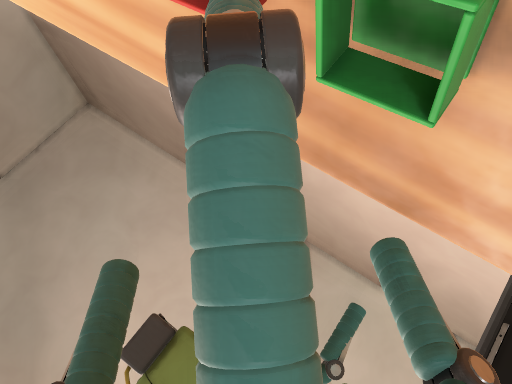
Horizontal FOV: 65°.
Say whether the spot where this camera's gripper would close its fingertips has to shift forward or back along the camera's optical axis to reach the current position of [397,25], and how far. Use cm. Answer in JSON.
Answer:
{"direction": "forward", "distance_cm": 2.2}

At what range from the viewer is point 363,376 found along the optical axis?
227.7 centimetres

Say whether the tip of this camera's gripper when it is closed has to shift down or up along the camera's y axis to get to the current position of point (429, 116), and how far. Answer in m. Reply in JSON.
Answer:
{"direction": "up", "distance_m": 0.029}

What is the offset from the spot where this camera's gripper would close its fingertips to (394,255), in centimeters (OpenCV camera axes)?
(5.0, 2.0, 0.7)

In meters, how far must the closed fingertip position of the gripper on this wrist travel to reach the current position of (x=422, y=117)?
0.070

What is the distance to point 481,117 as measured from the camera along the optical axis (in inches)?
6.56

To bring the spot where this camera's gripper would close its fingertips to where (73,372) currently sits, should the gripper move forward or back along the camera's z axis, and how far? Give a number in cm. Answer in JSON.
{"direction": "back", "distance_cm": 1.8}

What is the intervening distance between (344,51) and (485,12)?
59 mm

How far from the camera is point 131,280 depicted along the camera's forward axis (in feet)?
0.465

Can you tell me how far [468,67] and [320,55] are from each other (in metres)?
0.055

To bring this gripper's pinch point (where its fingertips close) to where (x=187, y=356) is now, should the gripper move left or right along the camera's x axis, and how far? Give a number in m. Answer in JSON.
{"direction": "left", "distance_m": 0.042}

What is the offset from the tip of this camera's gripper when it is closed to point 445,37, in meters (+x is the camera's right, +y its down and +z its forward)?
(0.071, -0.059, 0.014)

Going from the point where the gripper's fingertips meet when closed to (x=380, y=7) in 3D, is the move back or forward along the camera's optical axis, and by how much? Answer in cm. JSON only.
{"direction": "forward", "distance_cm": 2.1}

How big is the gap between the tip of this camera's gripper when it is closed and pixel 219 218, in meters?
0.092

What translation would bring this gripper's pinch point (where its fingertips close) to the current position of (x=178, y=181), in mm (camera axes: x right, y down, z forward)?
(-587, -82, 2910)

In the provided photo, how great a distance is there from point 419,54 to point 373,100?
0.094ft

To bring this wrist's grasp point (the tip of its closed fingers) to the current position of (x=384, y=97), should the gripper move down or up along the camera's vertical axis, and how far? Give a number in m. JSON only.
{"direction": "up", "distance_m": 0.038}

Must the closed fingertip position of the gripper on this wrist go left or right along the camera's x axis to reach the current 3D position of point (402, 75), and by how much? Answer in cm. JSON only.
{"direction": "right", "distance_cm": 5.9}

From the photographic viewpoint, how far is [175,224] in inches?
112.79

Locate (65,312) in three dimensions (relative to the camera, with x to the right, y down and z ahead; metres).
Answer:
(-1.247, 0.789, 2.621)
